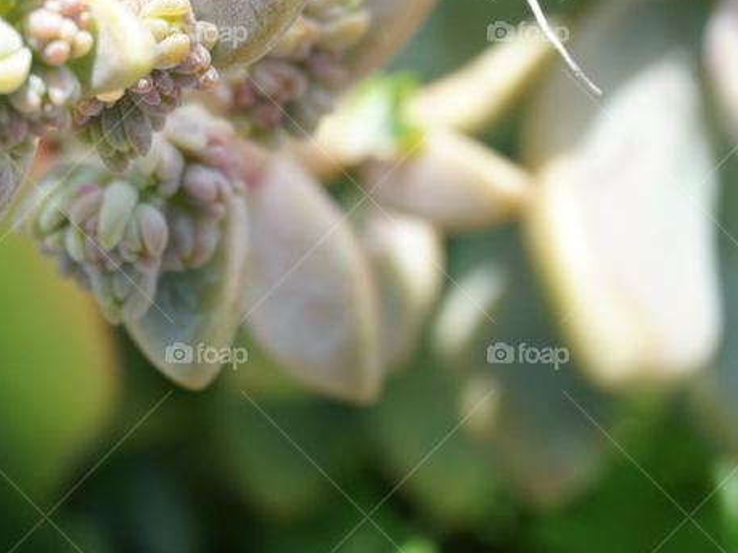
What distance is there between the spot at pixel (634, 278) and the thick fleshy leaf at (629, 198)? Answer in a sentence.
The distance separating the spot at pixel (634, 278) and the thick fleshy leaf at (629, 198) is roughly 13 mm.
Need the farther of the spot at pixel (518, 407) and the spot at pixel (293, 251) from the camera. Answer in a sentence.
Between the spot at pixel (293, 251) and the spot at pixel (518, 407), the one that lies farther from the camera is the spot at pixel (518, 407).
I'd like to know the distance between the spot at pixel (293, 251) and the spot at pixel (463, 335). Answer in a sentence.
The spot at pixel (293, 251) and the spot at pixel (463, 335) are 60 mm apart.
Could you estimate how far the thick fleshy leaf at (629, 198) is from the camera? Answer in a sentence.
The depth of the thick fleshy leaf at (629, 198) is 313 mm.
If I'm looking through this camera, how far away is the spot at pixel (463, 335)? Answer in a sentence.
From the lens, the spot at pixel (463, 335) is about 327 mm away.
